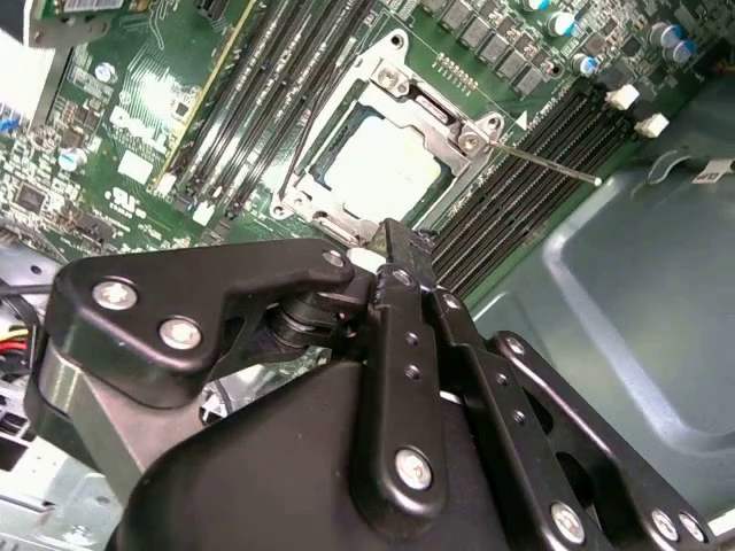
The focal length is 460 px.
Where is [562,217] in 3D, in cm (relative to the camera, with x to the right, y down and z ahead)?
(10.0, -2.8, 23.0)

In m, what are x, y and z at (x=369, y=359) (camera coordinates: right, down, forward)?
(0.001, 0.017, 0.087)

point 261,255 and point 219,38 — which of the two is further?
point 219,38

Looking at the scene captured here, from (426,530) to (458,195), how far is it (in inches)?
7.10

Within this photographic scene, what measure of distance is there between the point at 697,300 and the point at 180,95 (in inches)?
8.61

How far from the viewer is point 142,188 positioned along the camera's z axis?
220 millimetres

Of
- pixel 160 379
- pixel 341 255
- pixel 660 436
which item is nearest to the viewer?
pixel 160 379

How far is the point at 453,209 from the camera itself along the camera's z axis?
22.7 centimetres

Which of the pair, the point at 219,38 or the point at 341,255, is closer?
the point at 341,255

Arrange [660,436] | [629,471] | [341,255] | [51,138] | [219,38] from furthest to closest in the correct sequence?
[51,138]
[219,38]
[660,436]
[341,255]
[629,471]

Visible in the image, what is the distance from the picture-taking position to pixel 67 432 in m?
0.074

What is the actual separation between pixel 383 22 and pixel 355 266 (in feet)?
0.375

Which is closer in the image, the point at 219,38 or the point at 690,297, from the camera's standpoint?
the point at 690,297

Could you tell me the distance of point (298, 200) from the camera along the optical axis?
218mm

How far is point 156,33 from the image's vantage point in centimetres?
18.5

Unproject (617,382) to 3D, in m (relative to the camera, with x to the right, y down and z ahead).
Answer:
(0.090, 0.039, 0.162)

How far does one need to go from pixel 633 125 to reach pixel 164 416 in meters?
0.213

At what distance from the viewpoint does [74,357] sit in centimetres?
6.6

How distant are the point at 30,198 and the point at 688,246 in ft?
0.960

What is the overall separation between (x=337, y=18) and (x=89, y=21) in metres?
0.089

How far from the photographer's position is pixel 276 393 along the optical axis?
2.92 inches

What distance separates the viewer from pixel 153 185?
219 millimetres

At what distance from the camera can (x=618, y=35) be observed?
18.6 cm
